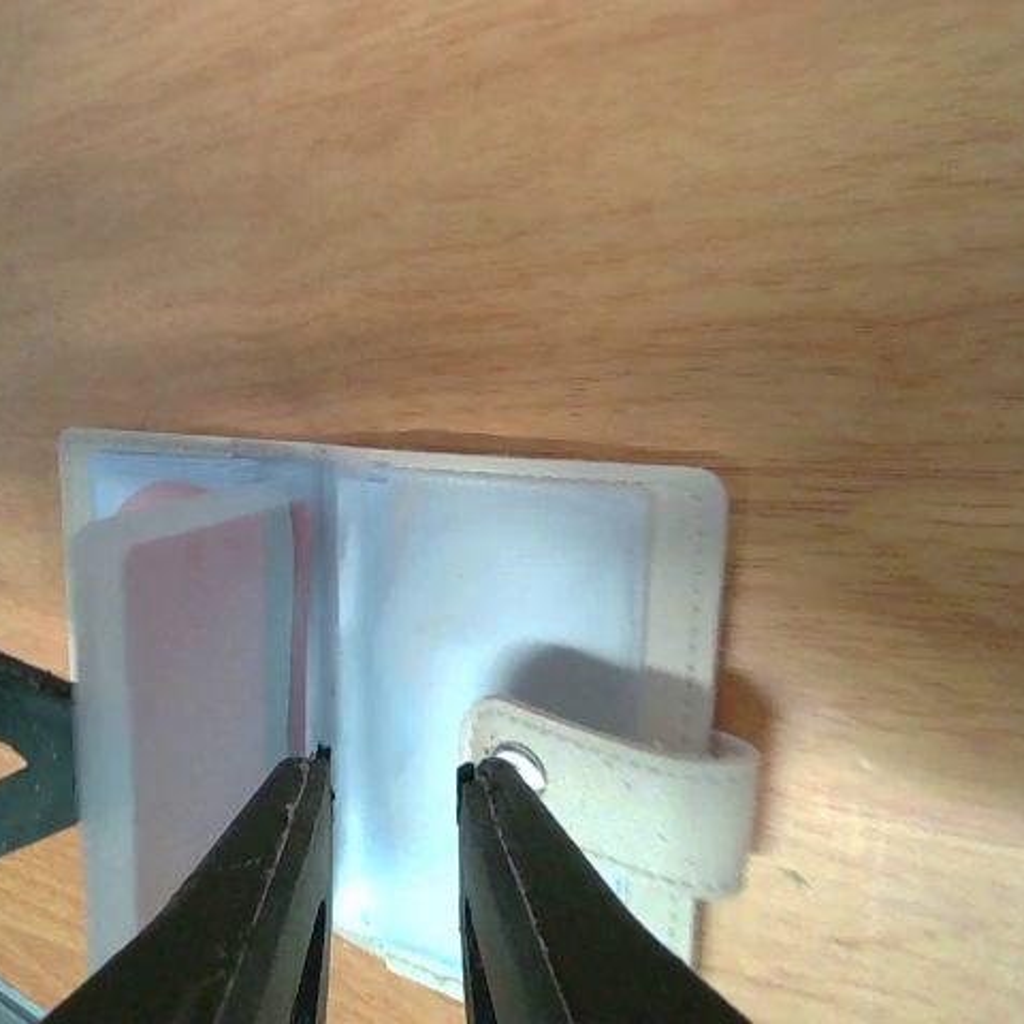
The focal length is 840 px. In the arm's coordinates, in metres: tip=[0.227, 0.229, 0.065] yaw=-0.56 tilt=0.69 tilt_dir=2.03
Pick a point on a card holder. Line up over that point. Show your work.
Card holder: at (534, 564)
Where the gripper would land: (574, 687)
Error right in the image ≈ -0.008 m
Error up in the image ≈ 0.020 m
Image right, in the arm's axes = (cos(yaw), sin(yaw)) = (cos(-0.56), sin(-0.56)) = (0.847, -0.531)
Image up, in the arm's axes = (-sin(yaw), cos(yaw)) = (0.531, 0.847)
Move = error right * image right + error up * image up = -0.008 * (0.847, -0.531) + 0.020 * (0.531, 0.847) = (0.004, 0.021) m
Goal = tip + move = (0.227, 0.229) + (0.004, 0.021) = (0.231, 0.250) m
Distance to move = sqrt(0.004^2 + 0.021^2) = 0.021 m
Lined up before the move (within 0.02 m)? 0.021 >= 0.02, so no
